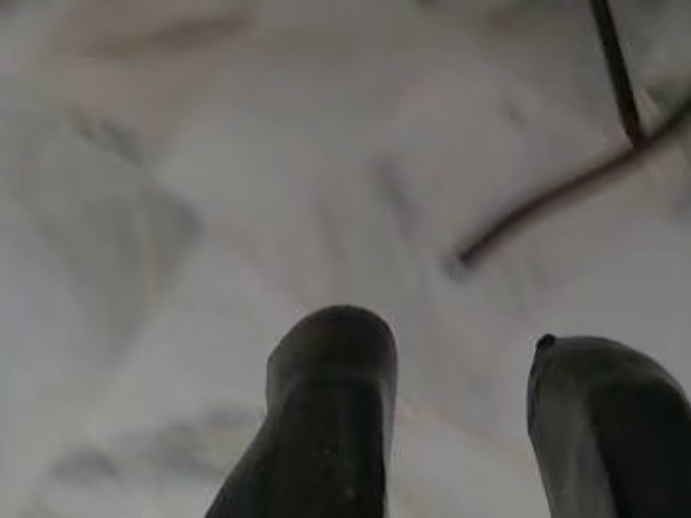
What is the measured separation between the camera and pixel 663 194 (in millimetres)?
827

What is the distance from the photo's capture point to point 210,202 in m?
0.968

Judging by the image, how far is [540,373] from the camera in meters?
0.121

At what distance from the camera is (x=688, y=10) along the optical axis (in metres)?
0.905

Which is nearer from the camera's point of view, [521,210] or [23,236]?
[521,210]

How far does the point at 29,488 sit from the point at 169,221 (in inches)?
13.44

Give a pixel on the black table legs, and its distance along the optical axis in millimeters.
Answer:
(619, 79), 808 millimeters

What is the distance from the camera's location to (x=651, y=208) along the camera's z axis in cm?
82.4

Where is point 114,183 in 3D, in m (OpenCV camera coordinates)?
(-0.297, -0.097, 1.025)

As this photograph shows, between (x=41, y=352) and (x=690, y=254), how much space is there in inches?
29.29

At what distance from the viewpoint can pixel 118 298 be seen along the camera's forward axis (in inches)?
36.95

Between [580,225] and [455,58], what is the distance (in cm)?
28.1

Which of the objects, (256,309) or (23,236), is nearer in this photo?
(256,309)

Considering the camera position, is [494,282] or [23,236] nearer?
[494,282]

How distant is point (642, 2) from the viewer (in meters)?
0.927

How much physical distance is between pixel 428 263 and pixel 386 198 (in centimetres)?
10.1

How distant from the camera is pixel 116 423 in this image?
0.869 m

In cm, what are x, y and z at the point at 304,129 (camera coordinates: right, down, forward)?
(-5.0, -16.2, 98.1)
